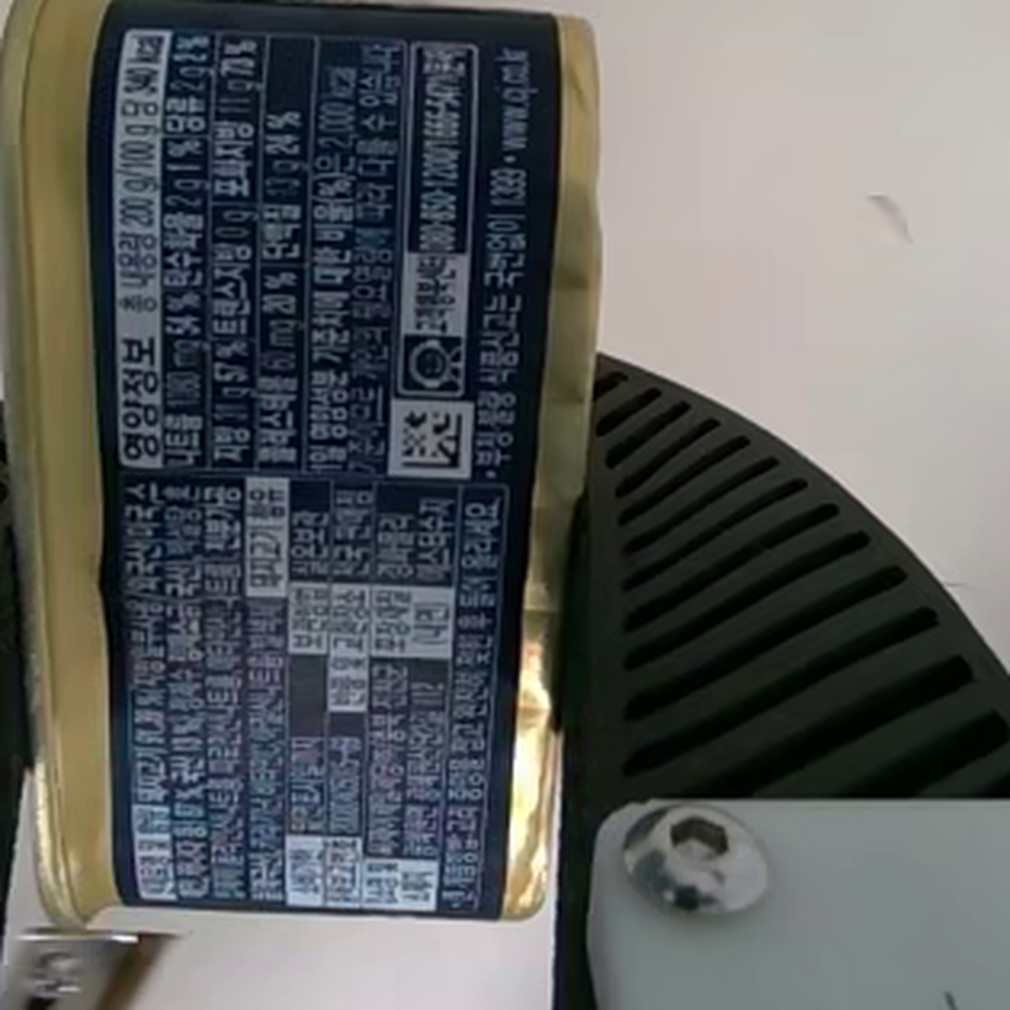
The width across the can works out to 0.05 meters.
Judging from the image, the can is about 0.08 meters long.
